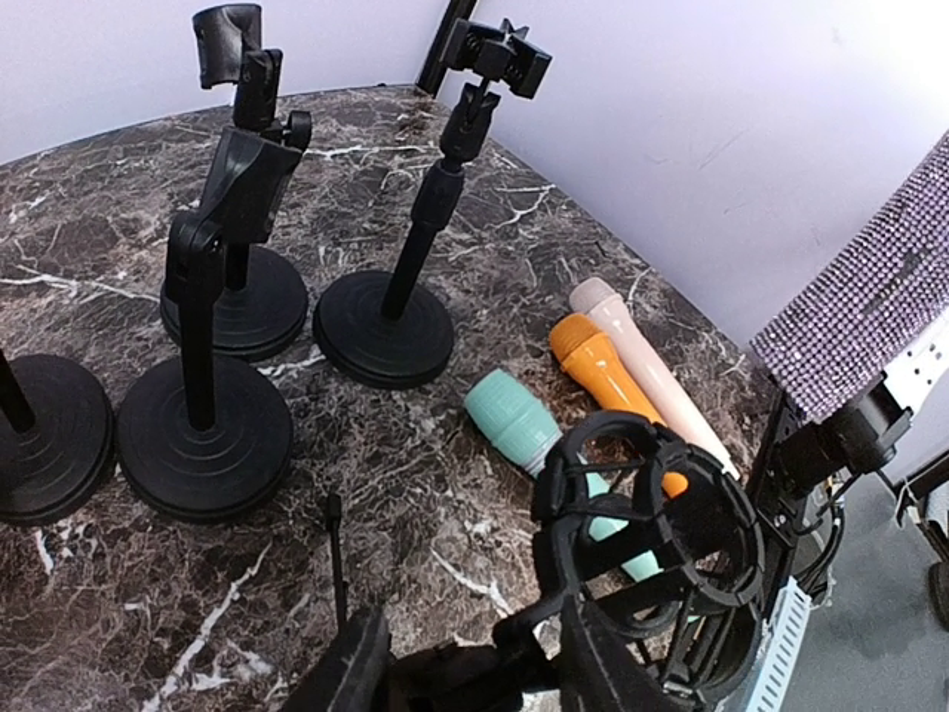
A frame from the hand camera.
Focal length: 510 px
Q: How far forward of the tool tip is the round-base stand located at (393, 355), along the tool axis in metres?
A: Along the gripper's pointing direction, the round-base stand located at (393, 355) lies ahead of the fingertips by 0.26m.
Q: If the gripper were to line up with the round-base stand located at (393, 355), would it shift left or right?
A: For alignment with the round-base stand located at (393, 355), the direction of travel is left.
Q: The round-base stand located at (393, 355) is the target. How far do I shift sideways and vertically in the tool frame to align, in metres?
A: To center the round-base stand located at (393, 355) on the tool axis, the gripper moves 0.05m to the left and 0.06m down.
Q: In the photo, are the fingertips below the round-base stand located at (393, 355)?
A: Yes.
